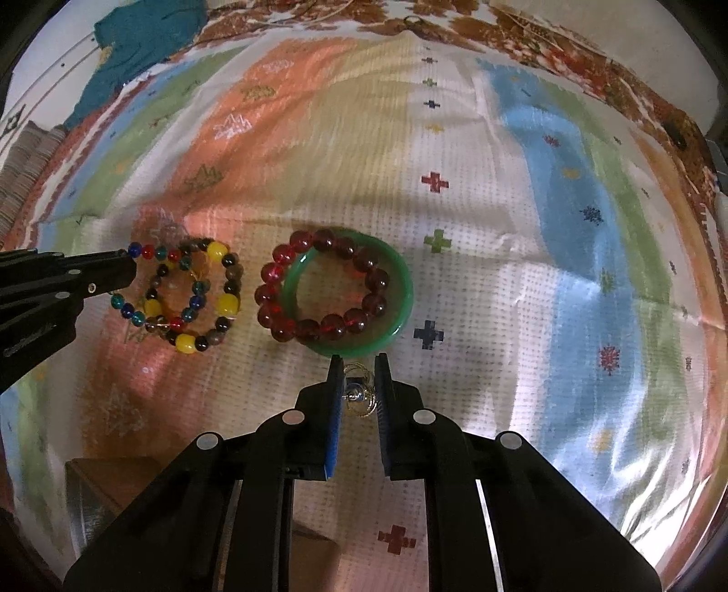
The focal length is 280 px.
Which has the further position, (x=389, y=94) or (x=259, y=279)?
(x=389, y=94)

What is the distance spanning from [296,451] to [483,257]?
0.460 feet

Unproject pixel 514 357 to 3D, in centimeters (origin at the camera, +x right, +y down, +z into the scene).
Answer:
(8.4, 3.3, 13.8)

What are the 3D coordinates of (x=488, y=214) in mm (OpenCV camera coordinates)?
(85, -57, 170)

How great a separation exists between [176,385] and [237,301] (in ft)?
0.222

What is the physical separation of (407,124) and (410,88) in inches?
3.06

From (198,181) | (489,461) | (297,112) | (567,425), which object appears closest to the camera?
(489,461)

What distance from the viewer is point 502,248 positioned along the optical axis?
15.4 centimetres

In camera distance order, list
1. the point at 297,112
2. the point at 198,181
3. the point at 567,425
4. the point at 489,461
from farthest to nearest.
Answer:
the point at 297,112 → the point at 198,181 → the point at 567,425 → the point at 489,461

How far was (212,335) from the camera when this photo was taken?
147mm

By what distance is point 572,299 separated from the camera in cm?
14.7

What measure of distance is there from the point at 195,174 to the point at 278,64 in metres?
0.206

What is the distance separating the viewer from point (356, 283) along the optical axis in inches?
6.19

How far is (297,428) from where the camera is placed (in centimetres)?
7.2

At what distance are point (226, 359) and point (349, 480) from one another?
0.313 feet

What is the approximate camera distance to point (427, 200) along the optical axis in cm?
17.4

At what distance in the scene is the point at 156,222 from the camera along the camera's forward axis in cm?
16.6

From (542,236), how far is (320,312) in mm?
160

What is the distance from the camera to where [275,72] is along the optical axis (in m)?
0.247

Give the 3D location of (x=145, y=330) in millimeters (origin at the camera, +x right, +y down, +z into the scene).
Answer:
(-148, 22, 147)

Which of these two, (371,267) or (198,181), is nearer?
(371,267)

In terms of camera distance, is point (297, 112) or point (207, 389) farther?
point (297, 112)

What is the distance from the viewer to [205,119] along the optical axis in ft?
0.713
